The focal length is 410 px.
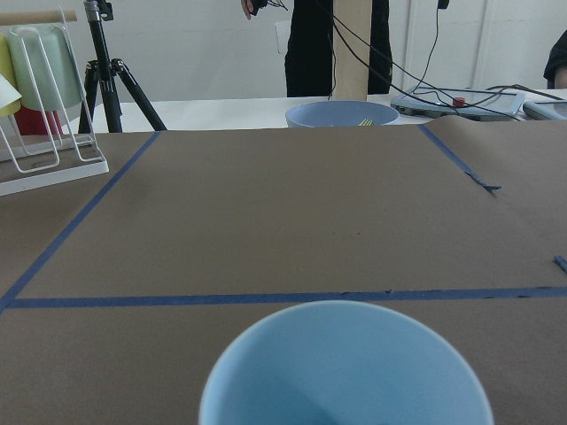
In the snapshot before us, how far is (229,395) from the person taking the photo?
0.138 m

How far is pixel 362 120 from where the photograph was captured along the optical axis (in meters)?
0.784

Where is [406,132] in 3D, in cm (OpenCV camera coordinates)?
(17.7, -12.0, 59.8)

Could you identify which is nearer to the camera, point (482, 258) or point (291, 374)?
point (291, 374)

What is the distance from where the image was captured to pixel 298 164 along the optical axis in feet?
1.636

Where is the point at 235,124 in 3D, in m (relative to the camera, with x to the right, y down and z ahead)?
(-0.122, -0.226, 1.027)

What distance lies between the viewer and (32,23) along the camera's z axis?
17.52 inches

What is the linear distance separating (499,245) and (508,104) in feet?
2.674

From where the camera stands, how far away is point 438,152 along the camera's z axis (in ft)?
1.709

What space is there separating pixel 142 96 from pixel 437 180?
0.613 m

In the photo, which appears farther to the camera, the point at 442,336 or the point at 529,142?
the point at 529,142

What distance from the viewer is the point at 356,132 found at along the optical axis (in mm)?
605

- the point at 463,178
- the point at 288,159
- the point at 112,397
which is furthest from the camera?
the point at 288,159

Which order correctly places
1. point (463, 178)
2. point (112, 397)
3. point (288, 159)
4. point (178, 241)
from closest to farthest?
point (112, 397)
point (178, 241)
point (463, 178)
point (288, 159)

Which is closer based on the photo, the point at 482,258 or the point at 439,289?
the point at 439,289

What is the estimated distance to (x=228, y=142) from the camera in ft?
1.896

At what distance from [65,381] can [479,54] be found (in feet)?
8.873

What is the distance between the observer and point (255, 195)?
427mm

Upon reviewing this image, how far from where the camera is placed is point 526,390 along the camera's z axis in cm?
21.1

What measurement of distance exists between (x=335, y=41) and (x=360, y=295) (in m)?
0.994

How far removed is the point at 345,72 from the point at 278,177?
793 millimetres

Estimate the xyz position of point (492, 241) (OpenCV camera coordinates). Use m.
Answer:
(0.170, 0.022, 0.337)

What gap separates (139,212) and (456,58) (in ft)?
8.138
